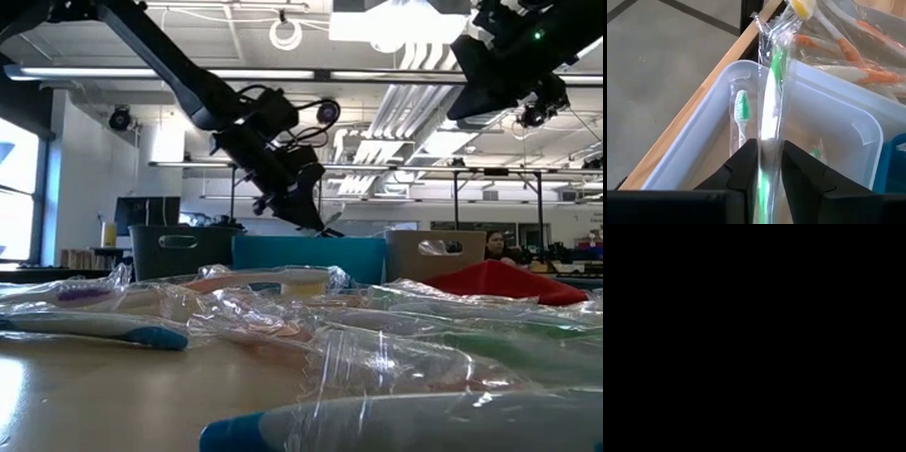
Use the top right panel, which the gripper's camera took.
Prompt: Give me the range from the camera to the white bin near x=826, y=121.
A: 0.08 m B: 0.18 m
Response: B

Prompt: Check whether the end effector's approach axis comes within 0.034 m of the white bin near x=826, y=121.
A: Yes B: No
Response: B

